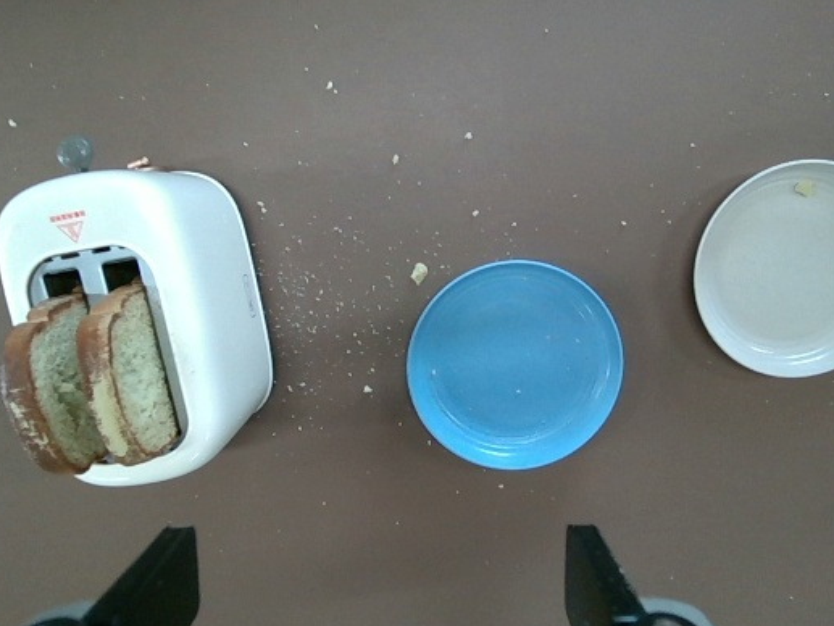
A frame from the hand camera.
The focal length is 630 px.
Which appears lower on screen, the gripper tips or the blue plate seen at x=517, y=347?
the gripper tips
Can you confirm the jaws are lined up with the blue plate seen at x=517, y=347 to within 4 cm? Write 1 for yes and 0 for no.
0
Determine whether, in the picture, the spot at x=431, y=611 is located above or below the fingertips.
below
